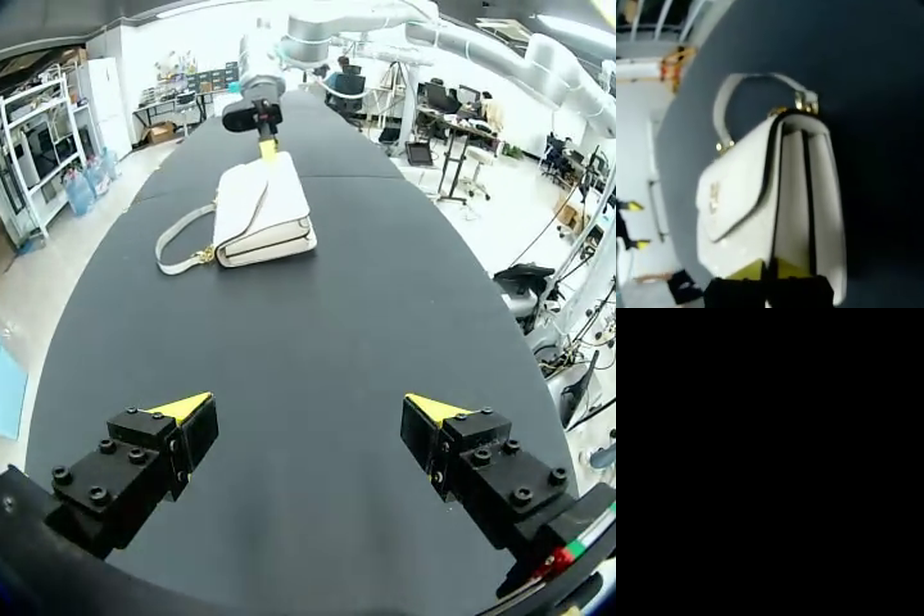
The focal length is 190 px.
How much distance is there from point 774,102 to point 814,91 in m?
0.053

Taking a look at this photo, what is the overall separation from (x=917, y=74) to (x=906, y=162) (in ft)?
0.200

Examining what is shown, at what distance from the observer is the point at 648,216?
88.17 inches

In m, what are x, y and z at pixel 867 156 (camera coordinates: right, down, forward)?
(0.071, 0.000, 0.131)

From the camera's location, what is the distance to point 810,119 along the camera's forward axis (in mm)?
138

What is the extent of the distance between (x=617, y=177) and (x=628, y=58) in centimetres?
198.6

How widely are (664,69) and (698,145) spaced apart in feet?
10.430

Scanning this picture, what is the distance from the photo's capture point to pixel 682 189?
54.3 centimetres

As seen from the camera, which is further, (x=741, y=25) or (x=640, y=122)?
(x=640, y=122)

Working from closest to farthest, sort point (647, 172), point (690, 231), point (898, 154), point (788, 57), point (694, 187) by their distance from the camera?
point (898, 154) → point (788, 57) → point (694, 187) → point (690, 231) → point (647, 172)

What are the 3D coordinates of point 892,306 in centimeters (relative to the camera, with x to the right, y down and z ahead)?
(10.4, 12.0, 10.0)

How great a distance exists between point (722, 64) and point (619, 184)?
8.757 feet

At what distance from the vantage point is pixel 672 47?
115.05 inches

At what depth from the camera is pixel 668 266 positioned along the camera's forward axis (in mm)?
2251

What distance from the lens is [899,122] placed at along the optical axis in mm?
110

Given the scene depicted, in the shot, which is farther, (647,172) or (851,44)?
(647,172)

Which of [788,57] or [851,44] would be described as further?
[788,57]

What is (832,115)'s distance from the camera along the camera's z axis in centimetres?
15.1

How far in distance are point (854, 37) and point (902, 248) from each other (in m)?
0.166

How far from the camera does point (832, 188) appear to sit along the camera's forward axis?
0.133m

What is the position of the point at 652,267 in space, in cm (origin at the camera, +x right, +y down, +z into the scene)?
(-172.2, 157.3, 208.4)

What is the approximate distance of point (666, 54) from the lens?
9.285 feet

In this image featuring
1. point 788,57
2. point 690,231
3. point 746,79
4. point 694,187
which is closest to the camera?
point 788,57
